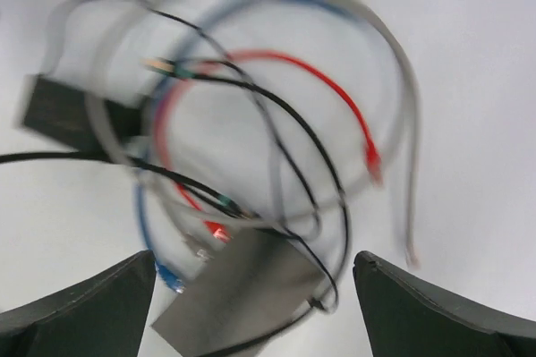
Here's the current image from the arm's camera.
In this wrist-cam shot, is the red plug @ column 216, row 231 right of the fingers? no
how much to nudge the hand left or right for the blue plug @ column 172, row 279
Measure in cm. left 8.4 centimetres
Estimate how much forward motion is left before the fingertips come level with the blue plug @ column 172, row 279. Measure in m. roughly 0.095 metres
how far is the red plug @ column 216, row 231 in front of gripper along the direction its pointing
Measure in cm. roughly 13.4 centimetres
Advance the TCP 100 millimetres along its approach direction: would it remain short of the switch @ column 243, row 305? no
